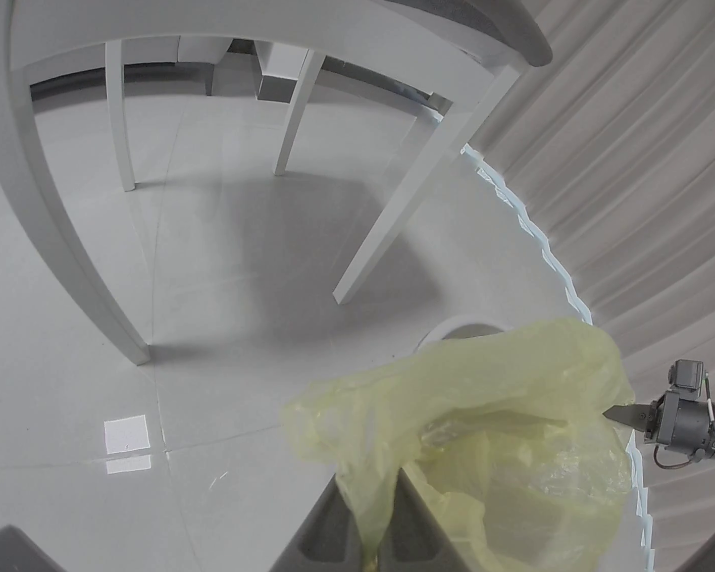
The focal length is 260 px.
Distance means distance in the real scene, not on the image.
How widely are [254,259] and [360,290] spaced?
0.21 metres

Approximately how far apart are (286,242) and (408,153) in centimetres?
78.3

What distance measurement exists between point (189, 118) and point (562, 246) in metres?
1.56

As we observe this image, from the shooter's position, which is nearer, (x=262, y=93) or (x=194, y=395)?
(x=194, y=395)

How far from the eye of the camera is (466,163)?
1349 millimetres

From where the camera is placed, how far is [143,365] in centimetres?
28.7

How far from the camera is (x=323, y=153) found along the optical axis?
0.75m

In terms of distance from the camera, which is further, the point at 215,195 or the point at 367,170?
the point at 367,170

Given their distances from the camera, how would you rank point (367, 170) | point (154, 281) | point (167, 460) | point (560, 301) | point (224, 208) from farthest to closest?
point (560, 301), point (367, 170), point (224, 208), point (154, 281), point (167, 460)

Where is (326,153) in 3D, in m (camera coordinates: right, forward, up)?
(-0.092, 0.761, 0.405)

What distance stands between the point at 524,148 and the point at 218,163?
147.3cm

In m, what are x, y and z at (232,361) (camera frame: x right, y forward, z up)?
(-0.180, 0.343, -0.104)

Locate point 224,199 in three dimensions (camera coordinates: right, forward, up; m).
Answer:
(-0.274, 0.506, 0.185)

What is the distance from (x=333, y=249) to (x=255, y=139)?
0.43m

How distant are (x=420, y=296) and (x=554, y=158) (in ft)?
3.97

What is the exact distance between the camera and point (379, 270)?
1.859 ft

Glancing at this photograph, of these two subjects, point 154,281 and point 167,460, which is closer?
point 167,460

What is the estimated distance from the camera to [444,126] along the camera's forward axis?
9.23 inches

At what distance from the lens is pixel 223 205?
19.55 inches

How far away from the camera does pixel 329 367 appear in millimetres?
398

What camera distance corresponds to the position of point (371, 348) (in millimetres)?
449

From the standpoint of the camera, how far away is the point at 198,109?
26.30 inches

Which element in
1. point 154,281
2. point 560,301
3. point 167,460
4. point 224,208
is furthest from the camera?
point 560,301
